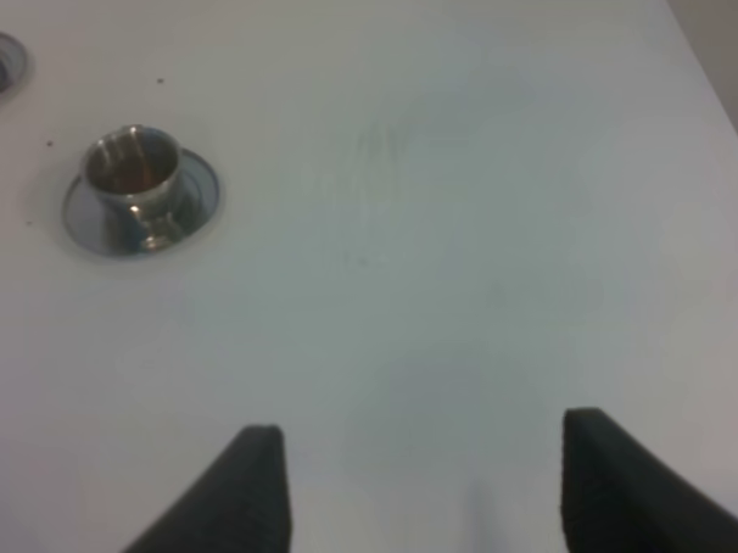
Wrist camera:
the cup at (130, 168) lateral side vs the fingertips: Left
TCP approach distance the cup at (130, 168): 33.5 cm
